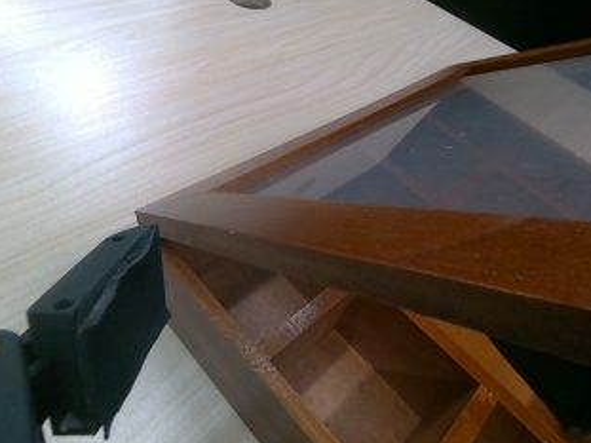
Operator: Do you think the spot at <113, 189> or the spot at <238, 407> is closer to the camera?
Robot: the spot at <238, 407>
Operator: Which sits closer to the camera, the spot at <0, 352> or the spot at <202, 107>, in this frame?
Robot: the spot at <0, 352>
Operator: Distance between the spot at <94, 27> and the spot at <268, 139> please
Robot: about 19.0 centimetres
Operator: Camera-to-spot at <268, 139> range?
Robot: about 30.1 centimetres
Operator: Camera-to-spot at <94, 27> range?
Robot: about 34.2 centimetres
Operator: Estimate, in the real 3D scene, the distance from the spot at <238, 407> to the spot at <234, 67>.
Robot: about 27.8 centimetres
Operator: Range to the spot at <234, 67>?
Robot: about 35.2 centimetres
